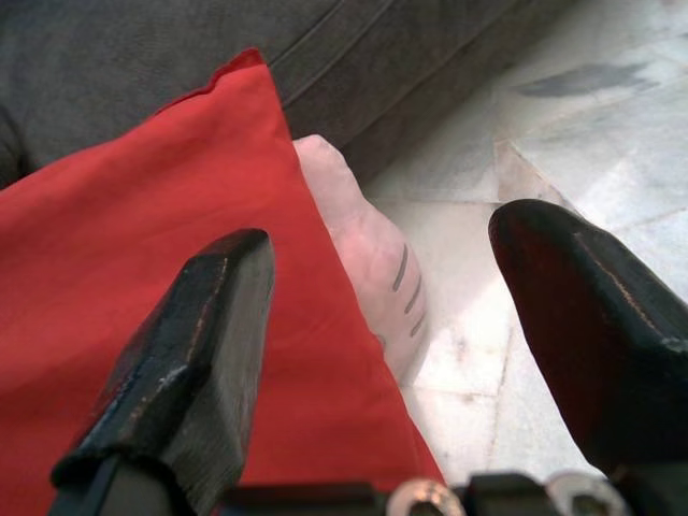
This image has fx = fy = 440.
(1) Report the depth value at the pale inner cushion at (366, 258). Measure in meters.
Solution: Maybe 0.499 meters.
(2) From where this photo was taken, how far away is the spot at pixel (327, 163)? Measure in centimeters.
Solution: 47.6 centimeters from the camera.
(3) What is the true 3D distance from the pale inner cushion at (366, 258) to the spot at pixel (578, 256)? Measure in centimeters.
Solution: Approximately 42.9 centimeters.
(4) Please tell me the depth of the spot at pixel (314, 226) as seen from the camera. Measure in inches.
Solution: Estimated at 13.6 inches.
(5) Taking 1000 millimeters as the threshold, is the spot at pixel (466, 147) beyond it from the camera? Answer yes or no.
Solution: no
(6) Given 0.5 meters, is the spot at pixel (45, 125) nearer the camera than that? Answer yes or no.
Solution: yes
